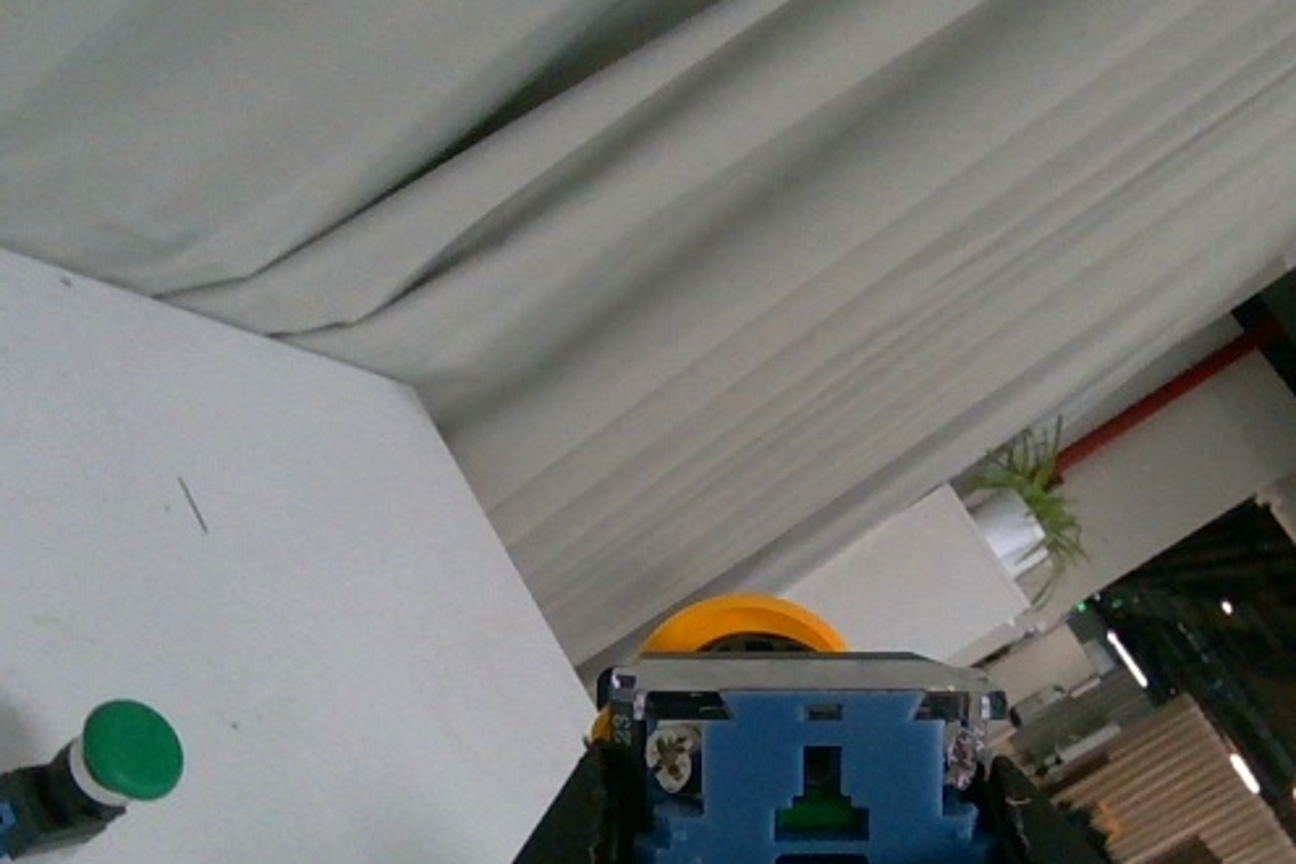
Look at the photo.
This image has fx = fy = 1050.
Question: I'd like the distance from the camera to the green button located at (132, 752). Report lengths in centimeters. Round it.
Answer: 35

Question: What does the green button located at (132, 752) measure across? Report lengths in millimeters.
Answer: 35

